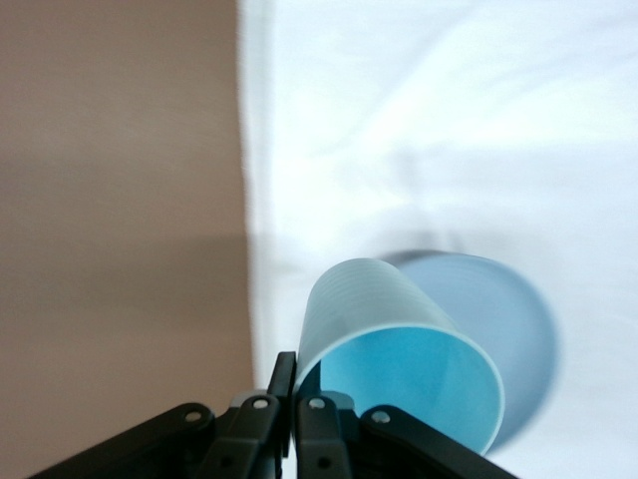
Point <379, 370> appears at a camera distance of 0.194 m.
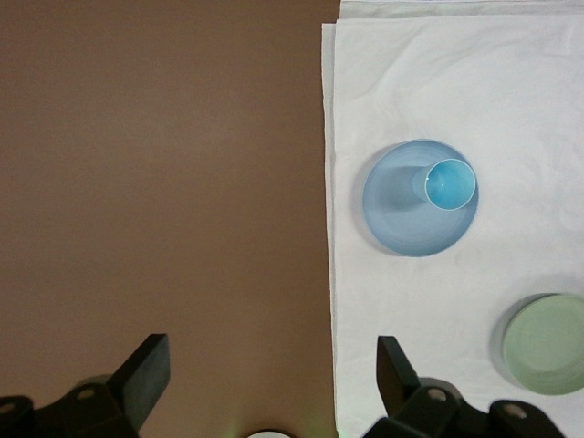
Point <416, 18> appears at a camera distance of 0.562 m.
